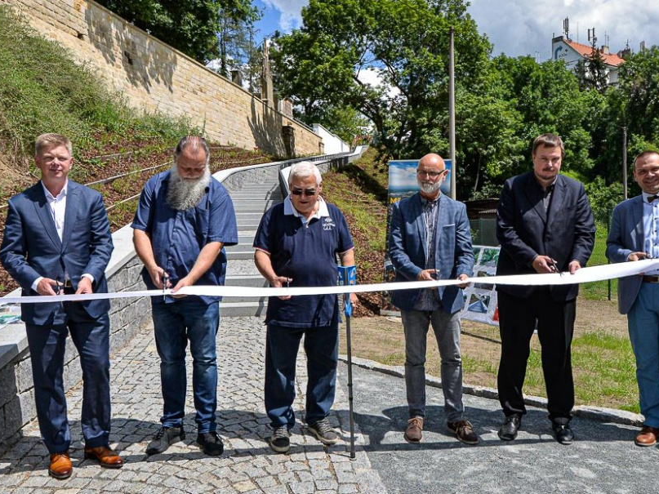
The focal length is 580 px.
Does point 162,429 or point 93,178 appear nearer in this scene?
point 162,429

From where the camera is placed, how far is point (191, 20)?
2650cm

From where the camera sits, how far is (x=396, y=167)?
8748 mm

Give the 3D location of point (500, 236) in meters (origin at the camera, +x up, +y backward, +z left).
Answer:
(0.08, -4.19, -1.25)

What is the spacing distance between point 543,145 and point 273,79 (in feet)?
126

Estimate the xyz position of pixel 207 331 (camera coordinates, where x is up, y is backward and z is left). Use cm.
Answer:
(-56, -389, 81)

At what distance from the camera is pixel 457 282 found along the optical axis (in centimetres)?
388

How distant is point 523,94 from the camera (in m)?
42.6

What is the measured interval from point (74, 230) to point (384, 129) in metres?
26.3

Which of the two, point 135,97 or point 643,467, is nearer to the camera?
point 643,467

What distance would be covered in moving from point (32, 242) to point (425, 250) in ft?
8.44

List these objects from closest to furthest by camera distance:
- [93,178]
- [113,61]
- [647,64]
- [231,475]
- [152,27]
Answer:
[231,475]
[93,178]
[113,61]
[152,27]
[647,64]

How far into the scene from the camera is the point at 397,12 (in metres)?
28.7

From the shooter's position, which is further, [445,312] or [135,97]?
[135,97]

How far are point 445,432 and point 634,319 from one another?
1.62 metres

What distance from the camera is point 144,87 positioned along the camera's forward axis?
23429 millimetres

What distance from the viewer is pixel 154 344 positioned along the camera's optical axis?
665 cm

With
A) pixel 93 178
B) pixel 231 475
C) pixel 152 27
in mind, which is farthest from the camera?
pixel 152 27

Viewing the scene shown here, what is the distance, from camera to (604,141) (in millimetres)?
47790

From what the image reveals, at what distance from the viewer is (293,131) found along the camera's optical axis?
40.8 m

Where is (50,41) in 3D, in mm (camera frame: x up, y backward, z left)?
(5697, -16424, 7712)

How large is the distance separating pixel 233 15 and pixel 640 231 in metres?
28.3

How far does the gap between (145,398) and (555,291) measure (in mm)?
3431
